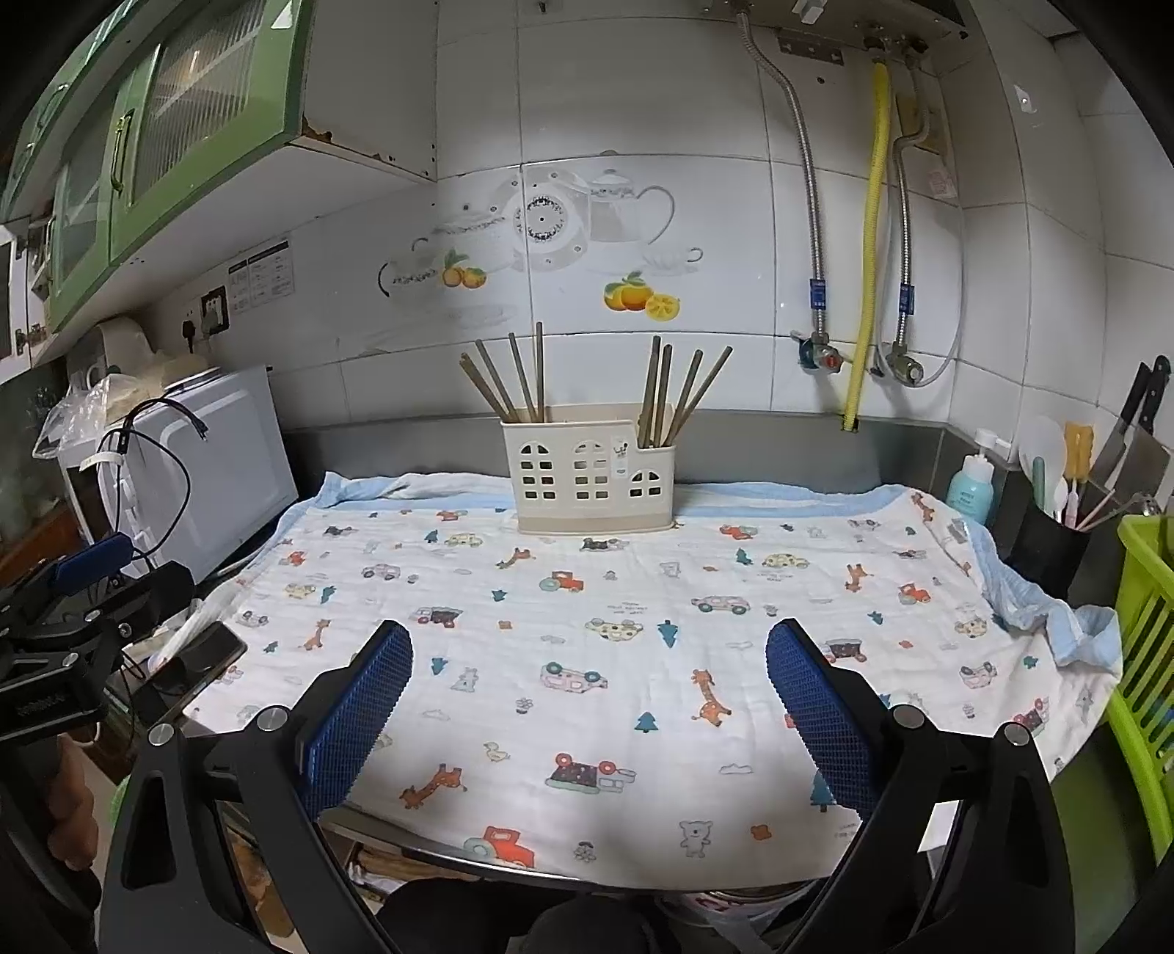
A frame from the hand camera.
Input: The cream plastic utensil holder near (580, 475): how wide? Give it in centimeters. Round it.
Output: Approximately 19 cm.
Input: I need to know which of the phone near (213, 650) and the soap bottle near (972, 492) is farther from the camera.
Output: The soap bottle is the more distant one.
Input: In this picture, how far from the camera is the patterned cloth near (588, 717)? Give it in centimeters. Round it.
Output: Looks like 31 cm.
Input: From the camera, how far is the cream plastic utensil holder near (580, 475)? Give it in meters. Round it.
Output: About 0.51 m.
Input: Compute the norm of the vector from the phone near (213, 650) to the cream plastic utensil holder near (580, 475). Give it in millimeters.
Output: Around 468 mm, point to point.
